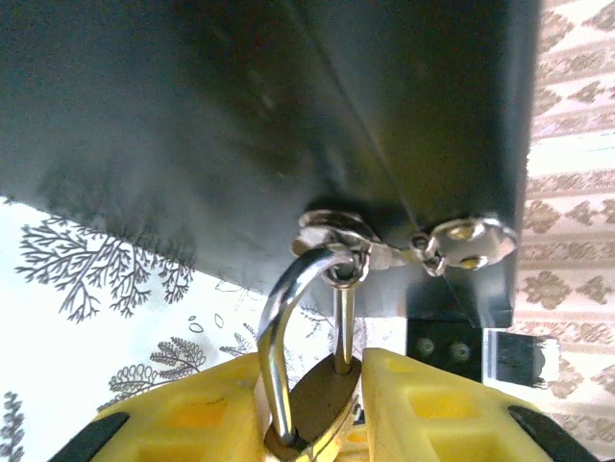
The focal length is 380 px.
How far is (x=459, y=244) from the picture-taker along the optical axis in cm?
7.0

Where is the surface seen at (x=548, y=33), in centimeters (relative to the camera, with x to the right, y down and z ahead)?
(32.4, -27.1, 50.6)

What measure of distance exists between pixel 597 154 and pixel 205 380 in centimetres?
84.1

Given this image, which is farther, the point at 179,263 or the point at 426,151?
the point at 179,263

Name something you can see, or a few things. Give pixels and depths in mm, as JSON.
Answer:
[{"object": "box", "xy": [239, 116], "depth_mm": 49}, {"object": "clasp", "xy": [384, 245], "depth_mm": 80}, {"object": "padlock", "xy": [317, 421], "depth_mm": 81}, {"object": "thin silvery shackle", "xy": [282, 318], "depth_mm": 64}]

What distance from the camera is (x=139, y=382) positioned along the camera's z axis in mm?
93

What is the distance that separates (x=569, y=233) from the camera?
672mm

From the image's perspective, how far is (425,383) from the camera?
72 millimetres

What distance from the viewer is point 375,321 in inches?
10.58

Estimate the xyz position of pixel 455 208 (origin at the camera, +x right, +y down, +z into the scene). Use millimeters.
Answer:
(24, -4, 63)

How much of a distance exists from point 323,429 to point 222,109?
0.220ft

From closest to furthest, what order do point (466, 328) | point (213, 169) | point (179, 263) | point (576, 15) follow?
point (213, 169) → point (179, 263) → point (466, 328) → point (576, 15)

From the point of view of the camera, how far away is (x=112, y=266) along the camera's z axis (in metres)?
0.089

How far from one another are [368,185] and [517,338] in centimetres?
15.2

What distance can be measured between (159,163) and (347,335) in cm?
5.8

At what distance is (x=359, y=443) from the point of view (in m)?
0.133

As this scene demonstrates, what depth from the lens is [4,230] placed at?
0.069 meters

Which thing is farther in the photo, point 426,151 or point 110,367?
point 110,367
